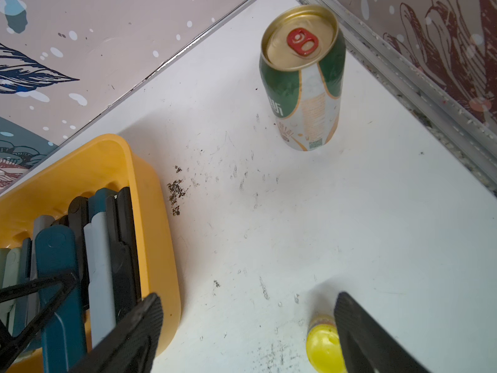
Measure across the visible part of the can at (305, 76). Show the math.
True size ≈ 6.1 cm
Edge pixels: (260, 73), (342, 80)
Apparent size = sqrt((342 - 260)^2 + (80 - 73)^2) = 82 px
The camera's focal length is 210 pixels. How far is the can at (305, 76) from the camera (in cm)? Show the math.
Depth = focal length * true size / apparent size = 210 * 6.1 / 82 = 15.6 cm
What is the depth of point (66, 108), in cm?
39.3
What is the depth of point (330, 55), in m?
0.139
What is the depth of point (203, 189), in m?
0.274
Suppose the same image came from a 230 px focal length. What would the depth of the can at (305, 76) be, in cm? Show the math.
Depth = focal length * true size / apparent size = 230 * 6.1 / 82 = 17.1 cm
